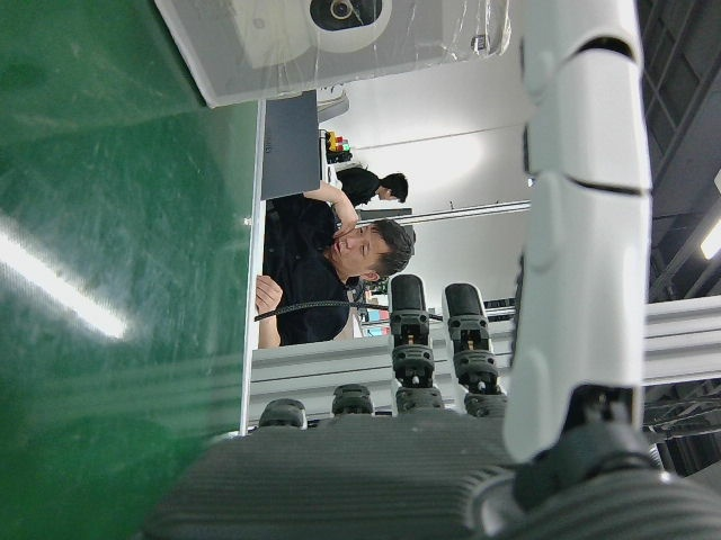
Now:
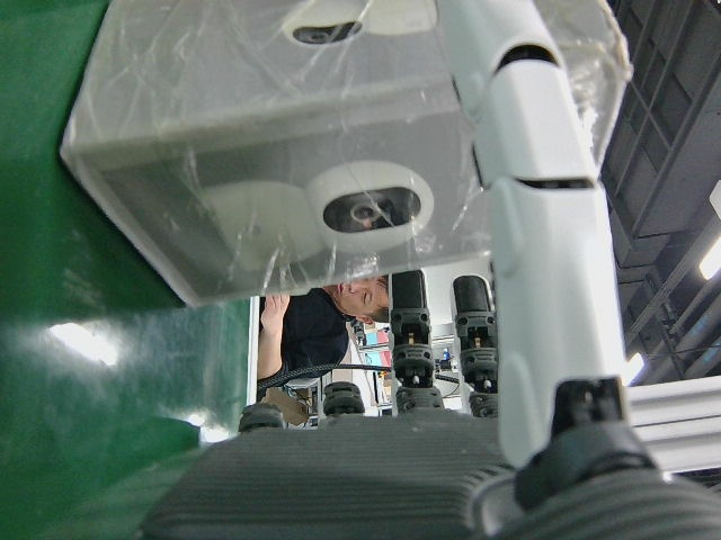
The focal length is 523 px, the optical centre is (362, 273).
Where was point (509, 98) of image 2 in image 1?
moved
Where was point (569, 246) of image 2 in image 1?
moved
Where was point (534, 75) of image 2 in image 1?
moved
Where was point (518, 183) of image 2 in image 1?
moved
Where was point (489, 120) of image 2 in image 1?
moved
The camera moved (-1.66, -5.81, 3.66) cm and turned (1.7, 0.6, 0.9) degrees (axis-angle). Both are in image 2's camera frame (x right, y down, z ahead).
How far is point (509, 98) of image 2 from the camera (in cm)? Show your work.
In image 1: it moved, so can't triangulate
Depth ≈ 10.1 cm
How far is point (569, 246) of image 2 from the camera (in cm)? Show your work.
In image 1: it moved, so can't triangulate
Depth ≈ 9.1 cm
